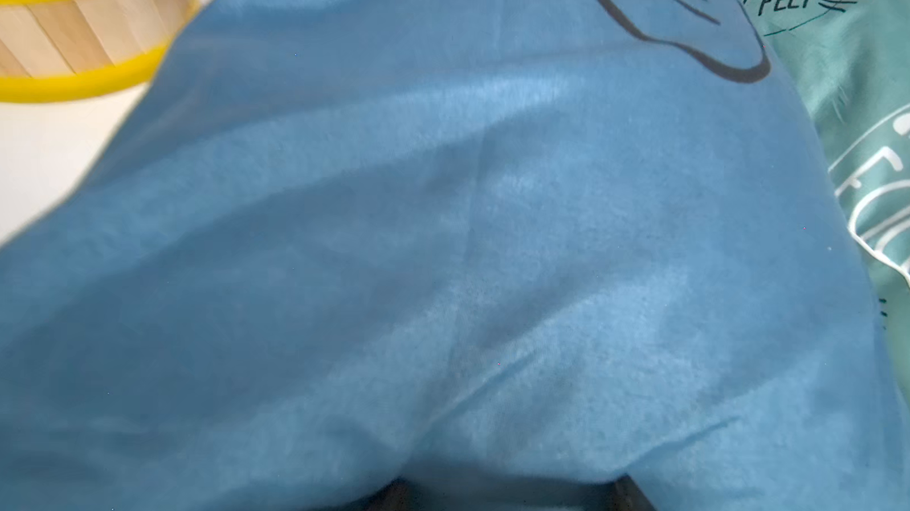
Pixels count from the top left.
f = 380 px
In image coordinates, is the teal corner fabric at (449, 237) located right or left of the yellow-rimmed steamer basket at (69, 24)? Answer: right
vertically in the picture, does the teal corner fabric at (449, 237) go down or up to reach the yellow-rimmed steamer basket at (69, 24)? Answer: up
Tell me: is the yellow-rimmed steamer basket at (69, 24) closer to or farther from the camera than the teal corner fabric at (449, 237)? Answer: farther
